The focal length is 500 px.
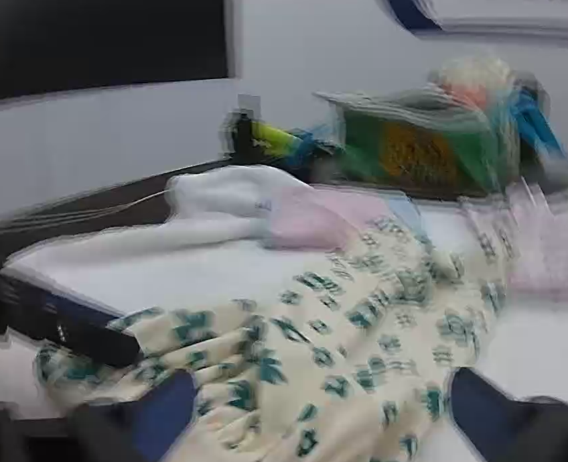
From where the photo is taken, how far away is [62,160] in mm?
1983

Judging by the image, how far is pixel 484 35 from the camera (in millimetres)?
2346

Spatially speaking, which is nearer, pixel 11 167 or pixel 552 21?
pixel 11 167

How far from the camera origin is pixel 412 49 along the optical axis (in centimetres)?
260.3

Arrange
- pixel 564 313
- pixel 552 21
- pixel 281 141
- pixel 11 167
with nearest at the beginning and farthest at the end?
pixel 564 313 < pixel 281 141 < pixel 11 167 < pixel 552 21

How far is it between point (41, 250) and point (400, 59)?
253.6 centimetres

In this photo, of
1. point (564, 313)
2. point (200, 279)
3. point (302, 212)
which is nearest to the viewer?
point (564, 313)

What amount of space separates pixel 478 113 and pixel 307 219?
0.339 metres

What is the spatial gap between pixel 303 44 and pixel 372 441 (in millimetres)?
3097

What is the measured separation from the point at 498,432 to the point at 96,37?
2.261 metres

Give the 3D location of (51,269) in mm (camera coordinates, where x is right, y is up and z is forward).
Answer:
(-254, -39, 502)

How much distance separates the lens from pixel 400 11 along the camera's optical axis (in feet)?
8.466

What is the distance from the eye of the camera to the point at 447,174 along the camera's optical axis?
73.8 cm

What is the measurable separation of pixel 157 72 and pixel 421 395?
7.523 feet

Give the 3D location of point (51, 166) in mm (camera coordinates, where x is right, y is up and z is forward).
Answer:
(-987, 279, 1954)

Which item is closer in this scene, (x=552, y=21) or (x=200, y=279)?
(x=200, y=279)

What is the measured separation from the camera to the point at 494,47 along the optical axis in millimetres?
2333

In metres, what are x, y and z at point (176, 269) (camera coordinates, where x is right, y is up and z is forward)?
(-0.109, -0.038, 0.499)

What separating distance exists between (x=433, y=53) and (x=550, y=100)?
0.695 metres

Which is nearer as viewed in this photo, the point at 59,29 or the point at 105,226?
the point at 105,226

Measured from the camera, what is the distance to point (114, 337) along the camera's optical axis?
225 millimetres

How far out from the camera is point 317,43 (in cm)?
293.5

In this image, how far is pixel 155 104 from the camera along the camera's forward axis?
230.0 centimetres
